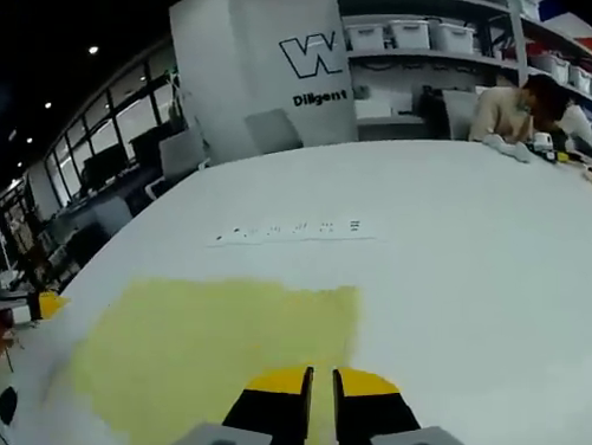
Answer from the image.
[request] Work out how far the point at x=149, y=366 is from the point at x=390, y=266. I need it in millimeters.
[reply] My estimate is 293 millimeters.
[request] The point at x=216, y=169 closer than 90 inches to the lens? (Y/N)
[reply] Y
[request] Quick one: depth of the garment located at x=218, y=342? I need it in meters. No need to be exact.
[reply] The depth is 0.22 meters.
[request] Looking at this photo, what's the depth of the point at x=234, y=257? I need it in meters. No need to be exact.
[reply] The point at x=234, y=257 sits about 0.36 meters away.
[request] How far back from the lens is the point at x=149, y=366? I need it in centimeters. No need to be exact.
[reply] 20 centimeters.
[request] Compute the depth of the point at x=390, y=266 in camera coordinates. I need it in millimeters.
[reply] Close to 267 millimeters.
